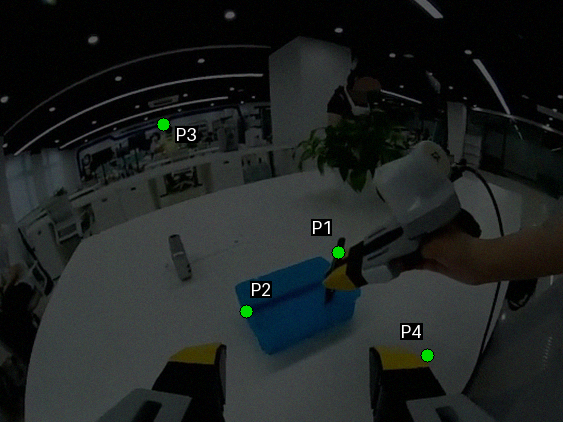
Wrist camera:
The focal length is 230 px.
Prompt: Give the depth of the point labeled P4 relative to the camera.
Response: Roughly 217 millimeters.

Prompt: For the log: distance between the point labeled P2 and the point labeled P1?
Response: I'd say 151 millimeters.

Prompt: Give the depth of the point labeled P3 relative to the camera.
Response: 4579 millimeters or so.

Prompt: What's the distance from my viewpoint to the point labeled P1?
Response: That's 266 millimeters.

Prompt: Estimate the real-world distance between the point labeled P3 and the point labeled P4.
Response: About 5806 millimeters.

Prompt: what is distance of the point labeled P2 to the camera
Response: The depth is 288 millimeters.

